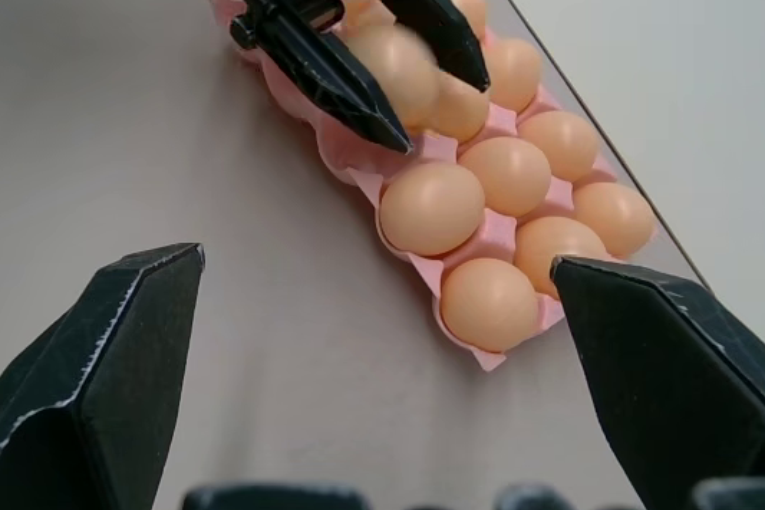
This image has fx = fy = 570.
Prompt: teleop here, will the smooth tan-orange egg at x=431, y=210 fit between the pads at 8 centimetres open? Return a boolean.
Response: True

